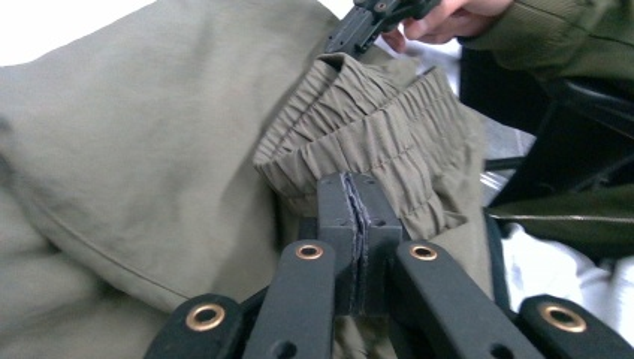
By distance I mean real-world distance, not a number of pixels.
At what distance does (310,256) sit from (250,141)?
0.130 meters

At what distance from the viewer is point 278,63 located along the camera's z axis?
0.788ft

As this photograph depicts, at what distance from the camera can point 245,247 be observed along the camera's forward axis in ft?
0.507

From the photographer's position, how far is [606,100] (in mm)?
303

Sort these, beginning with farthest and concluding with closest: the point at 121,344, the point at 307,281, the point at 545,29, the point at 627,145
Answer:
the point at 627,145
the point at 545,29
the point at 121,344
the point at 307,281

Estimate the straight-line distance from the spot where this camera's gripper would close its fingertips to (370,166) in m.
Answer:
0.032

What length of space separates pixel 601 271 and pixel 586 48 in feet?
0.656

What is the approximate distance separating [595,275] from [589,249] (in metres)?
0.049

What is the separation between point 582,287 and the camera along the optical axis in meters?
0.257

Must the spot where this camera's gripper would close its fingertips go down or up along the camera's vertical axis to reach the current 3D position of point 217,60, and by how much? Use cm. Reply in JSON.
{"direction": "up", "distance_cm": 8.7}

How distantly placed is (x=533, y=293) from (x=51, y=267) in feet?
0.975

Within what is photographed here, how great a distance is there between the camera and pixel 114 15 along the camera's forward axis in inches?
8.55

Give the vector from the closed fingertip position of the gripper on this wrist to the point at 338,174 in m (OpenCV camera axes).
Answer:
(-0.001, -0.010, 0.014)

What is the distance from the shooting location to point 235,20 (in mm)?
249

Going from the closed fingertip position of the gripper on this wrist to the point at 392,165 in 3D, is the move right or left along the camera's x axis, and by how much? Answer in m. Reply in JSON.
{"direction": "right", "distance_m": 0.023}

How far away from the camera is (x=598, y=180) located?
0.382 m

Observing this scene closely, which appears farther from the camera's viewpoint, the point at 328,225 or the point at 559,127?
the point at 559,127

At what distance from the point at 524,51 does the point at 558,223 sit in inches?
6.75

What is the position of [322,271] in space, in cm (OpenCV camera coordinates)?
(0.1, 1.8, 6.5)

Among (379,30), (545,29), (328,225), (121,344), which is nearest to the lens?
(328,225)

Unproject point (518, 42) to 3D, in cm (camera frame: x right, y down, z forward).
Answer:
(18.5, -12.6, 29.6)

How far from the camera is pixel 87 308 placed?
0.394 feet

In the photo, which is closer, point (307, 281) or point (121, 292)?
point (307, 281)

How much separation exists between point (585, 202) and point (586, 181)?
3.71 inches

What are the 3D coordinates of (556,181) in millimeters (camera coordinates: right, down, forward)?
(296, 2, 398)

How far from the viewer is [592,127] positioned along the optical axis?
13.77 inches

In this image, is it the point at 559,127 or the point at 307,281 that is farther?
the point at 559,127
